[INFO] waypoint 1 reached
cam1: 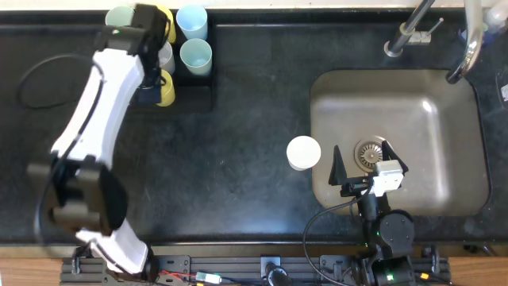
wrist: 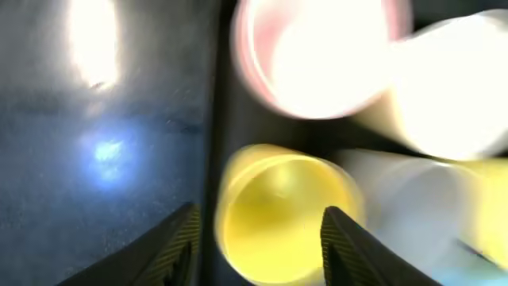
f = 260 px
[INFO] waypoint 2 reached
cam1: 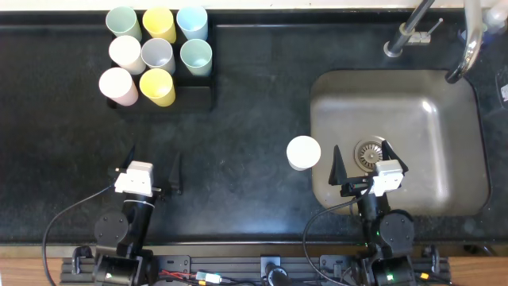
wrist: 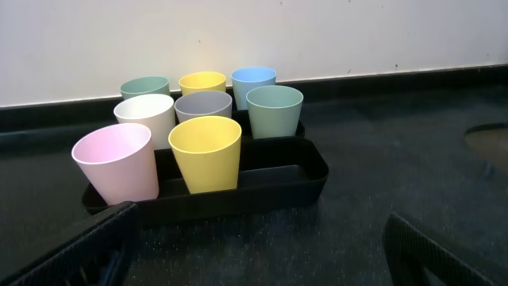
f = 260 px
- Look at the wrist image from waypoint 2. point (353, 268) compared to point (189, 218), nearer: Point (353, 268)
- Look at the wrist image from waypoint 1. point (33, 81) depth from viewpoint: 17.2cm
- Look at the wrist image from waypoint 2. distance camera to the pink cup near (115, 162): 23.2cm
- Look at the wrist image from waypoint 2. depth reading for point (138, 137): 29.0cm
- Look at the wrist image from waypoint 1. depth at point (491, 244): 16.1cm
